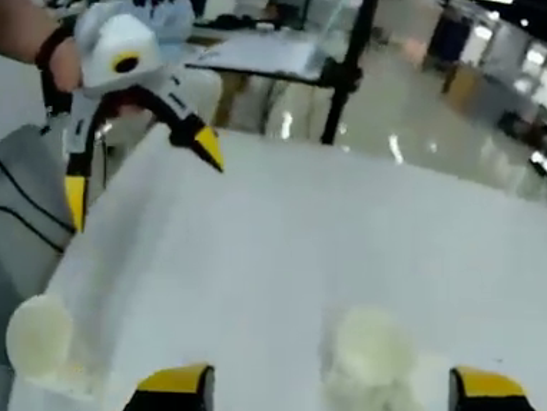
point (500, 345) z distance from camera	12.2 inches
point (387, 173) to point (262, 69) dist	13.1 inches
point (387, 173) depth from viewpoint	23.9 inches
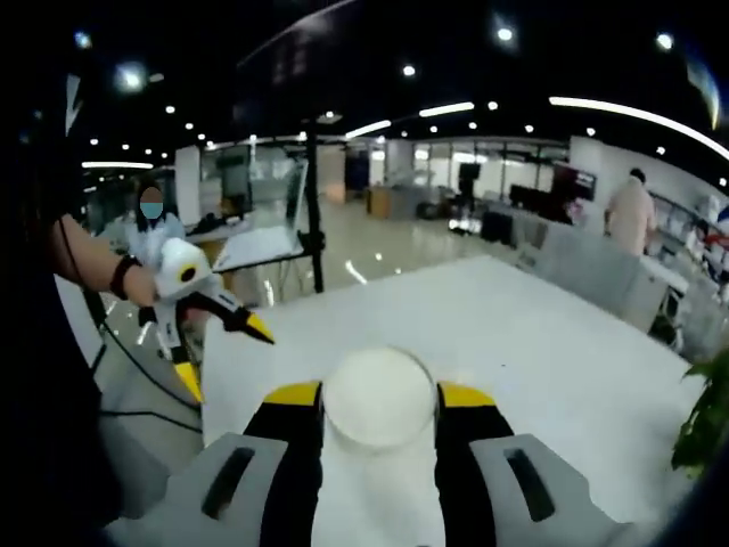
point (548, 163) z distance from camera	143.8 inches
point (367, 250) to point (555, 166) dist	116.4 inches
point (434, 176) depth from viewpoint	194.2 inches
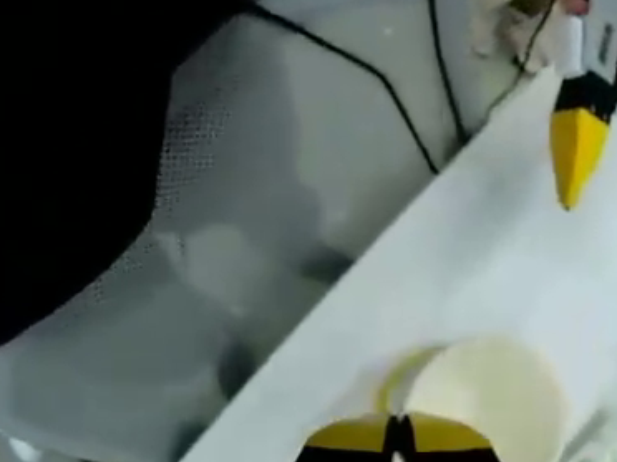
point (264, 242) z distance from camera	10.0 inches
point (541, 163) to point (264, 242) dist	10.2 inches
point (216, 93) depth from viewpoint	7.5 inches
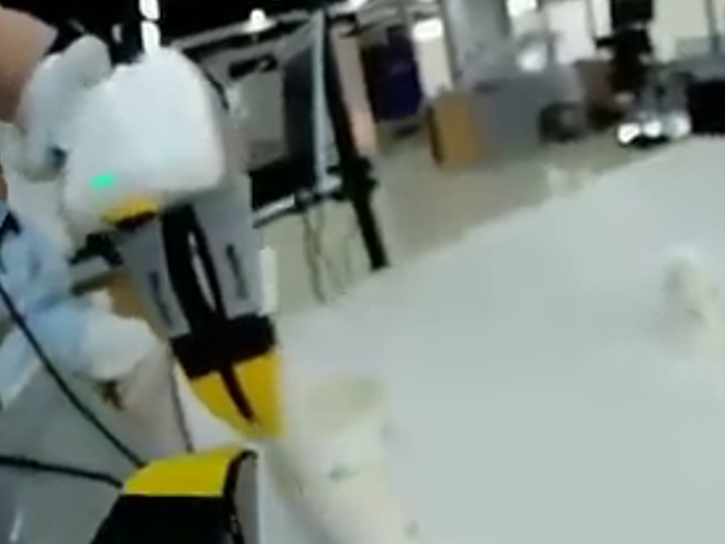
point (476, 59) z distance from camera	196.5 inches
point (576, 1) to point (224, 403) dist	214.9 inches
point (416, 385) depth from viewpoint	20.6 inches
